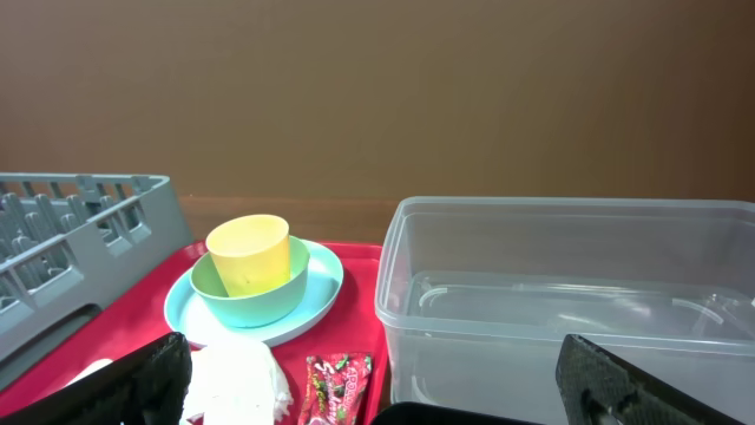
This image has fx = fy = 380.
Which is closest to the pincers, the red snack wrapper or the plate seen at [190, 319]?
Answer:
The red snack wrapper
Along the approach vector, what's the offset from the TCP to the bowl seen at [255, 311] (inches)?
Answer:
~7.9 in
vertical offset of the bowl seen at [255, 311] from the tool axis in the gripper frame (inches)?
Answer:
Down: 6.0 in
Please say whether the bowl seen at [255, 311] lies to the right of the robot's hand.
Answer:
No
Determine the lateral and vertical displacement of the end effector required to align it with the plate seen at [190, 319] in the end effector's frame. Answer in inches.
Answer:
Left: 7.3 in; down: 7.3 in
